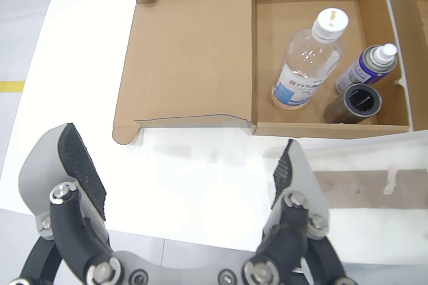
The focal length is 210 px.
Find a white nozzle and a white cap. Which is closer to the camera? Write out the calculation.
White nozzle: pixel (387, 53), depth ≈ 25.0 cm
White cap: pixel (331, 24), depth ≈ 20.1 cm
Depths: 20.1 < 25.0
Answer: white cap
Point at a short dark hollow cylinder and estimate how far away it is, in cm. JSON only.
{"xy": [354, 105], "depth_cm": 30.0}
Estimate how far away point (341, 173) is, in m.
0.331
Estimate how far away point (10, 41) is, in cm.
170.7
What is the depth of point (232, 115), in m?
0.303
